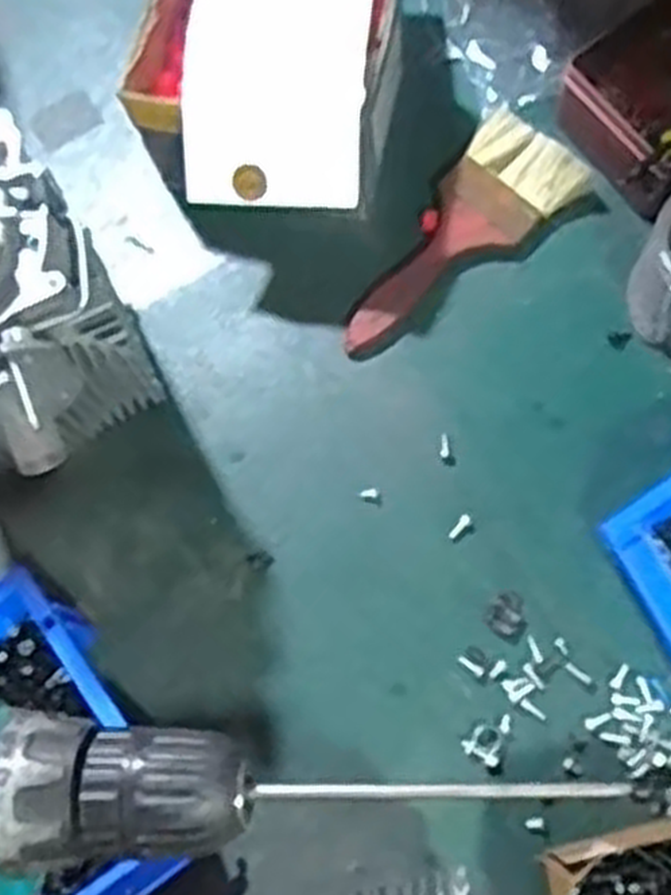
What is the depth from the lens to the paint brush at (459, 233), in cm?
71.2
